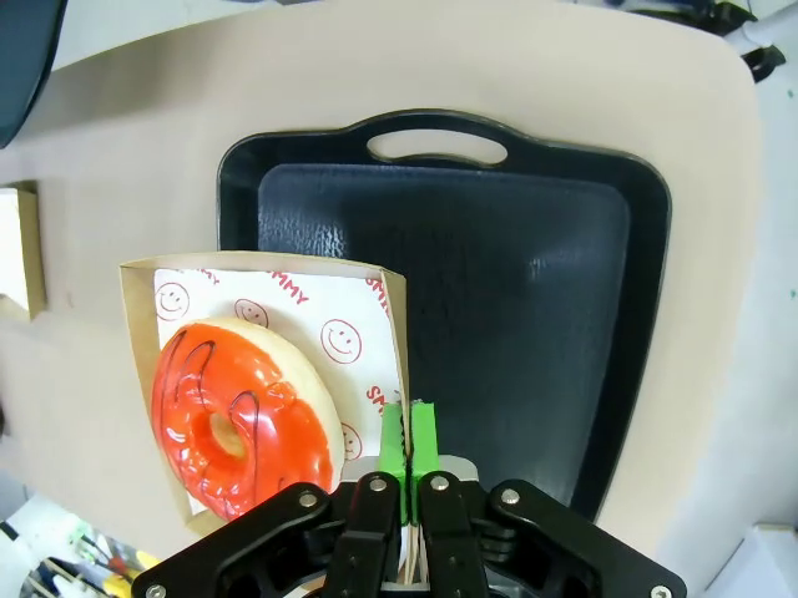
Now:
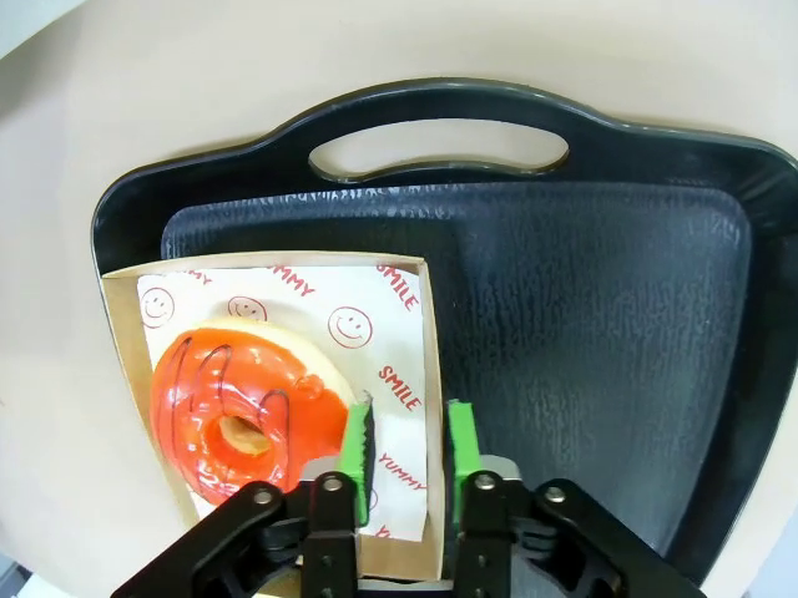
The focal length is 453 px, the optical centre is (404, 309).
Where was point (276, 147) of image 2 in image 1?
[350, 134]
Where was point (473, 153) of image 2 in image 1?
[457, 153]
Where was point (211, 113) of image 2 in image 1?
[307, 110]
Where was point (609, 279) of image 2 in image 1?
[531, 234]
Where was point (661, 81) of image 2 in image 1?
[574, 120]
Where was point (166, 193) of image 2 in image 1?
[273, 151]
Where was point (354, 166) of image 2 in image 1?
[390, 152]
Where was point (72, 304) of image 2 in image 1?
[173, 221]
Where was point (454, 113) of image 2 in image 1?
[447, 128]
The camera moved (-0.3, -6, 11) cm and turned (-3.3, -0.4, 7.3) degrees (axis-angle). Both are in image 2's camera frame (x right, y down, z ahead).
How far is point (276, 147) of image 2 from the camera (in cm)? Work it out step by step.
Match in image 1: (350, 134)
Lens distortion: too large to triangulate
Depth by eye ≈ 13.3 cm
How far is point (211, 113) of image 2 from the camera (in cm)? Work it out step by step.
Match in image 1: (307, 110)
Lens distortion: too large to triangulate
Depth by eye ≈ 15.7 cm
